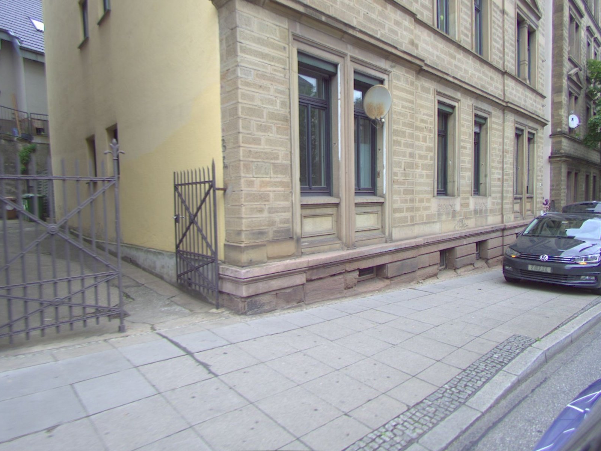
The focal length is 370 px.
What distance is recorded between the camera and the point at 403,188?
7590 millimetres

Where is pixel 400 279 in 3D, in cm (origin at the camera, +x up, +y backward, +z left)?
(-102, -755, -198)

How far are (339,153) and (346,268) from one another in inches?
73.5

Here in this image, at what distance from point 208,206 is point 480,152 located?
8755mm

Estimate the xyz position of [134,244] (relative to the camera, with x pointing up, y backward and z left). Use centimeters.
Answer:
(-38, -771, 352)

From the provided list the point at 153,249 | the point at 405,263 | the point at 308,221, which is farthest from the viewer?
the point at 405,263

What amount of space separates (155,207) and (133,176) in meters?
1.18

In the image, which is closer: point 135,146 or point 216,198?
point 216,198

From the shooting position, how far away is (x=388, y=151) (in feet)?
23.6

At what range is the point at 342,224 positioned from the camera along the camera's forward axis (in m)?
6.35

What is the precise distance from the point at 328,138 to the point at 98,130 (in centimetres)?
614

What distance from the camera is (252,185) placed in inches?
194

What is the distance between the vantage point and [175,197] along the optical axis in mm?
5950

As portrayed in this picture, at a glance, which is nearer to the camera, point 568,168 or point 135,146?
point 135,146

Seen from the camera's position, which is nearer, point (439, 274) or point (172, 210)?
point (172, 210)

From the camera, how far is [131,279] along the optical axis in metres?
6.77

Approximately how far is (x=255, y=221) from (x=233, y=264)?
653mm

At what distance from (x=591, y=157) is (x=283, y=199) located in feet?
74.1

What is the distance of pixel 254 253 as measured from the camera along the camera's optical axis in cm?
496

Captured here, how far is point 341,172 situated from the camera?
631 centimetres

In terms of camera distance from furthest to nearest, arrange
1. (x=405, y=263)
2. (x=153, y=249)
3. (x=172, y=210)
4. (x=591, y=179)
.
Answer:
(x=591, y=179)
(x=405, y=263)
(x=153, y=249)
(x=172, y=210)

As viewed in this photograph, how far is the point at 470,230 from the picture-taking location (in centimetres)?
978

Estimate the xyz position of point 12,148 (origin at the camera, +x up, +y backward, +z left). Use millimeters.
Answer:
(3234, -15645, 12619)
